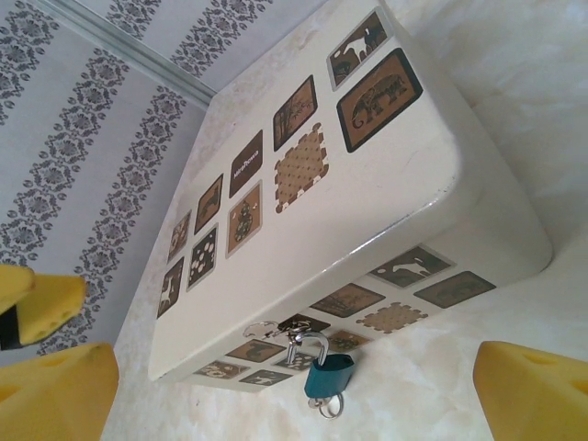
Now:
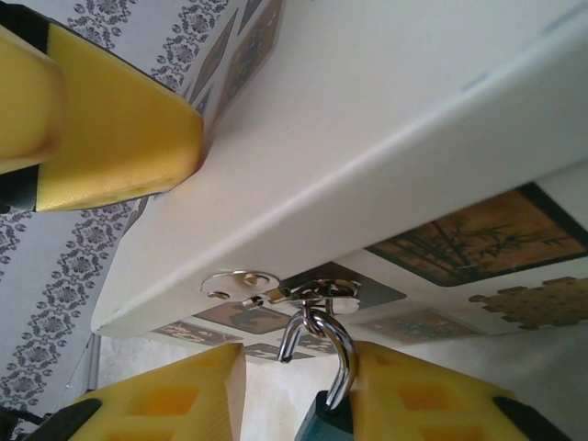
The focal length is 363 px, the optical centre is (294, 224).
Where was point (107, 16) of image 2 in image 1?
[68, 156]
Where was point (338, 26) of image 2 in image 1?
[286, 221]
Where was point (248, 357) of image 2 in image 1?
[250, 386]
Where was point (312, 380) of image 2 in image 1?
[294, 390]
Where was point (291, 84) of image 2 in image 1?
[272, 239]
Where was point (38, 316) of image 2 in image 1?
out of view
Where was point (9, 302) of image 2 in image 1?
out of view
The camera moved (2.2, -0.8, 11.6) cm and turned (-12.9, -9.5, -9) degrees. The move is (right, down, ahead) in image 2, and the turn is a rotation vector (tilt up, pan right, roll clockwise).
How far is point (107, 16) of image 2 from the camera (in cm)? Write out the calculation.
Same point in image 1: (68, 156)
Lens distortion: small
Corrected for the turn = (68, 156) rotated by (12.9, 9.5, 9) degrees = (150, 45)
Parallax in x = 150 - 107 = 43 px
Pixels from centre = 150 - 294 = -144 px
Depth = (focal length × move right - pixels from centre × move ahead) / parallax = (363 × 2.2 - (-144) × 11.6) / 43 = (798.6 - (-1670.4)) / 43 = 2469 / 43 = 57.4 cm
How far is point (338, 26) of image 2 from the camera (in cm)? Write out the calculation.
Same point in image 1: (286, 221)
Lens distortion: small
Corrected for the turn = (286, 221) rotated by (12.9, 9.5, 9) degrees = (354, 141)
Parallax in y = 141 - 26 = 115 px
Pixels from centre = 141 - 224 = -83 px
Depth = (focal length × move down - pixels from centre × move ahead) / parallax = (363 × (-0.8) - (-83) × 11.6) / 115 = (-290.4 - (-962.8)) / 115 = 672.4 / 115 = 5.8 cm
